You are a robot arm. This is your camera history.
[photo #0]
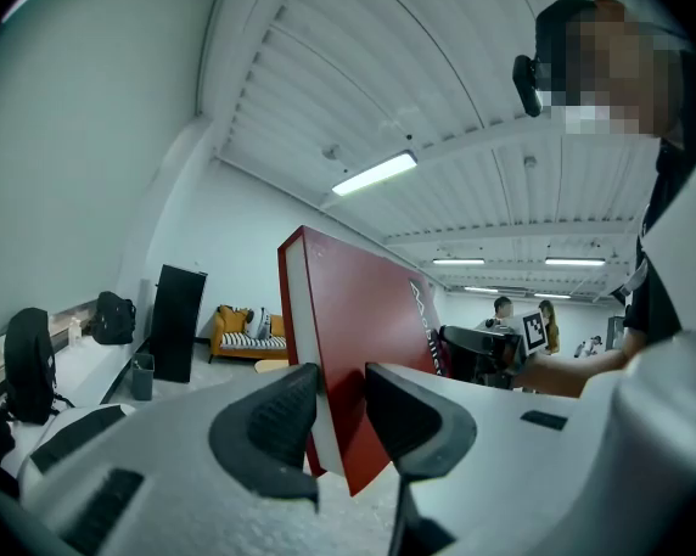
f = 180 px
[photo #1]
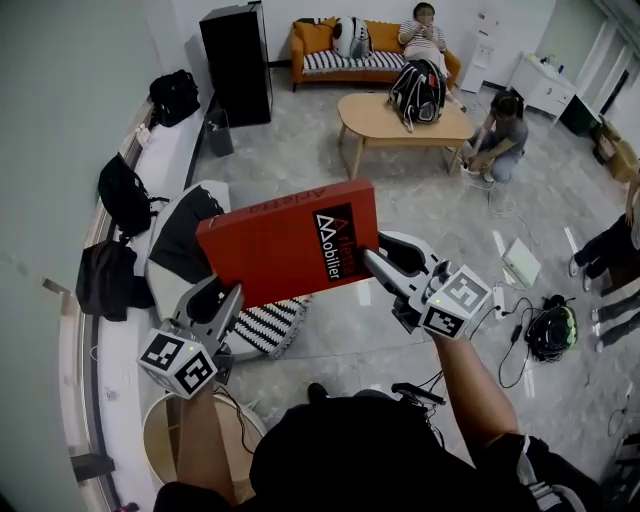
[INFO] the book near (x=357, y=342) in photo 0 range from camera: 0.12m.
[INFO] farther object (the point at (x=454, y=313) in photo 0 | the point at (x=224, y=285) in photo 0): The point at (x=454, y=313) in photo 0.
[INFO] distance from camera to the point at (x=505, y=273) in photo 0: 4.06m.
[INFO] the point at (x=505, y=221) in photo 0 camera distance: 2.38m.
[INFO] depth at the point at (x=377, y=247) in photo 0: 4.39m.
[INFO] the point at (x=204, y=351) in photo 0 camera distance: 1.95m.
